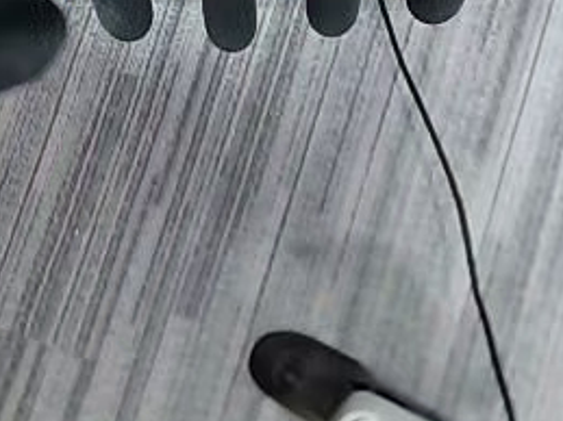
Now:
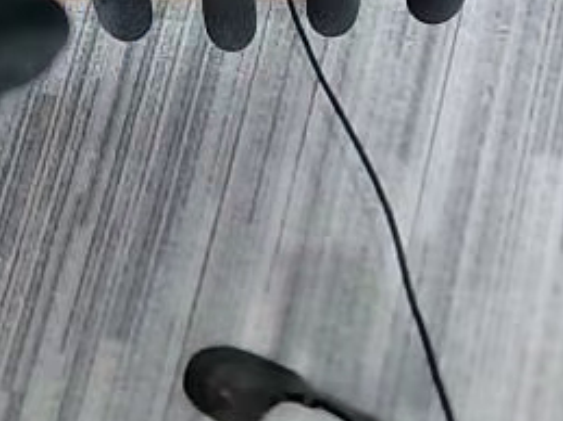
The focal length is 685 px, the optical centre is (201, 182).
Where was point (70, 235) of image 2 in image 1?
[145, 213]
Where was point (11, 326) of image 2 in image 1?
[83, 298]
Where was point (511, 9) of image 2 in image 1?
out of view
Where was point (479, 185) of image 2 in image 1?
[558, 187]
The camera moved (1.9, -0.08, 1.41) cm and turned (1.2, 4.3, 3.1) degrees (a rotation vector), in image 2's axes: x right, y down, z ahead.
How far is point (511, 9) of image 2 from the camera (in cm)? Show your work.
In image 1: out of view, so can't triangulate
Depth by eye ≈ 62.0 cm
